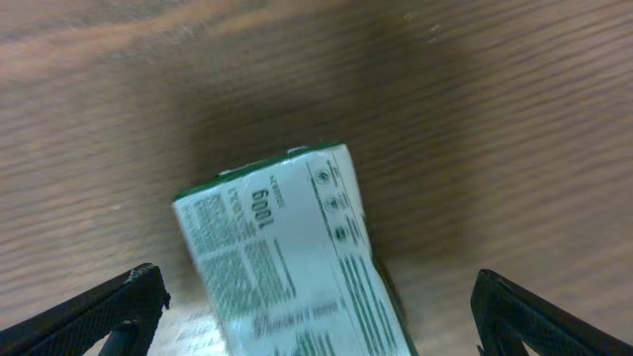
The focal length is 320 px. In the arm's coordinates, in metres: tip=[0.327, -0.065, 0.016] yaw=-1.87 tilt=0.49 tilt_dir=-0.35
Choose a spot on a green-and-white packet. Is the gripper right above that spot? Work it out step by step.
Green-and-white packet: at (282, 262)
Going straight down, the gripper lands at: (312, 294)
Offset right in the image ≈ -0.009 m
Offset up in the image ≈ 0.011 m
Image right, in the arm's axes = (cos(yaw), sin(yaw)) = (cos(-1.87), sin(-1.87)) = (-0.295, -0.956)
Image up, in the arm's axes = (-sin(yaw), cos(yaw)) = (0.956, -0.295)
Move = offset right × image right + offset up × image up = -0.009 × (-0.295, -0.956) + 0.011 × (0.956, -0.295) = (0.013, 0.005) m
New position = tip + move = (0.327, -0.065) + (0.013, 0.005) = (0.340, -0.060) m
Length of the move = √(0.013² + 0.005²) = 0.014 m
Lined up (within 0.02 m)? 0.014 < 0.02, so yes
